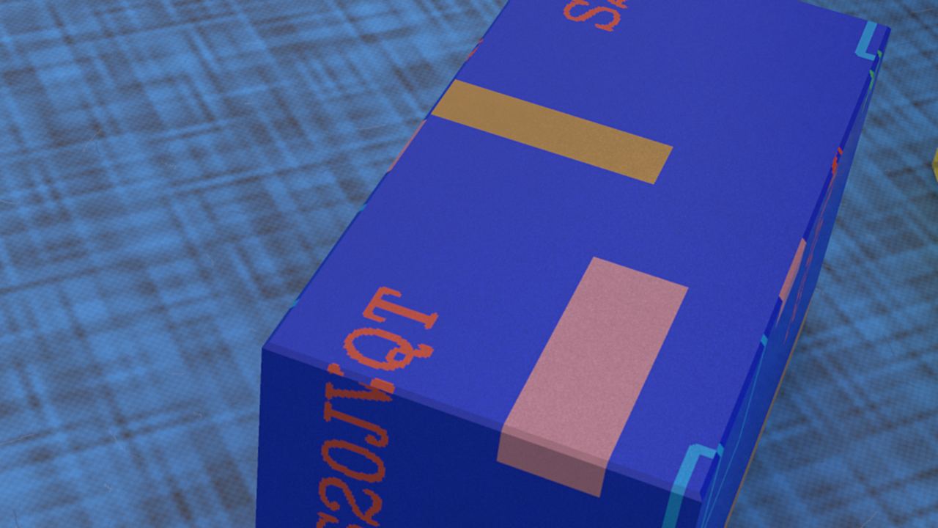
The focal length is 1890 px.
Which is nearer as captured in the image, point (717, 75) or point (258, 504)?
point (258, 504)

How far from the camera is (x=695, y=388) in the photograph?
27.2 centimetres

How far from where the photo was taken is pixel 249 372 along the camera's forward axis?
371mm

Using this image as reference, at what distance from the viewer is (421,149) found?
30.8 cm

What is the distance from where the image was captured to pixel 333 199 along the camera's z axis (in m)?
0.413

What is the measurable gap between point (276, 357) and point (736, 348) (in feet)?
0.223

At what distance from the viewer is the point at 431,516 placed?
0.917 feet

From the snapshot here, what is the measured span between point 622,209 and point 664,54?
45 mm

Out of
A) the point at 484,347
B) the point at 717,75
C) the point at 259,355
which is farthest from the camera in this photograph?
the point at 259,355

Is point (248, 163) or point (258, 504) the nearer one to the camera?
point (258, 504)

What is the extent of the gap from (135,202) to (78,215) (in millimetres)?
13

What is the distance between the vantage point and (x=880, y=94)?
0.463 metres

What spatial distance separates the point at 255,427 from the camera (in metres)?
0.359

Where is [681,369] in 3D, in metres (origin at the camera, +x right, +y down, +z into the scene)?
(0.031, 0.015, 0.275)

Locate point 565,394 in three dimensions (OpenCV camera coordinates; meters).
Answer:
(0.014, 0.019, 0.269)

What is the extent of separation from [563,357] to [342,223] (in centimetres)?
14.1

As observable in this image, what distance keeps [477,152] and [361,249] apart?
3.2 cm

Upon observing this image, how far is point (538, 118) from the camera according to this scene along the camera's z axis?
1.042 ft

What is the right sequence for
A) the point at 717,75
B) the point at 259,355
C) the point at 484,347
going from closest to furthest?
1. the point at 484,347
2. the point at 717,75
3. the point at 259,355

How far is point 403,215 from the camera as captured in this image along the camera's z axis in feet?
0.968

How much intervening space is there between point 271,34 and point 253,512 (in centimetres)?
15.2

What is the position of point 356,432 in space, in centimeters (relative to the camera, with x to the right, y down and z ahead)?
(-1.6, 2.4, 27.4)
